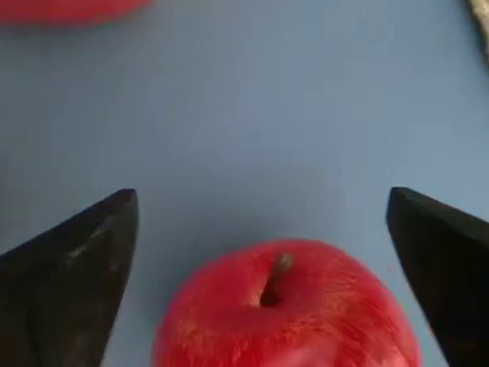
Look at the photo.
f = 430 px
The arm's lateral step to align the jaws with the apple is 8 millimetres right.
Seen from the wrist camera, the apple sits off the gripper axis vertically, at 31 millimetres down.
